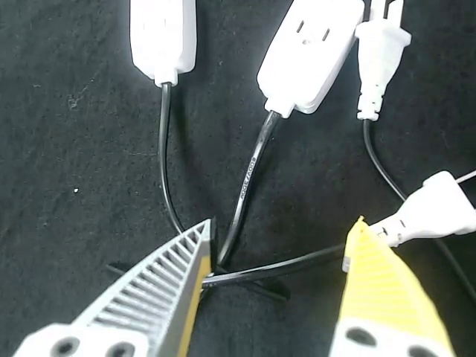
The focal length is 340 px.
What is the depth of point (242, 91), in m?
0.167
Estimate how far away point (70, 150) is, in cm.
18.8
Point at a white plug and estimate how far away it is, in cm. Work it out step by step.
Pixel: (313, 41)
Edge pixels: (275, 35), (340, 68)
Span in the image = sqrt((340 - 275)^2 + (68 - 35)^2) = 73 px
Real span: about 3.1 cm
Depth = focal length * real span / span in the image = 340 * 3.1 / 73 = 14.4 cm
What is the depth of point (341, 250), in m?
0.142
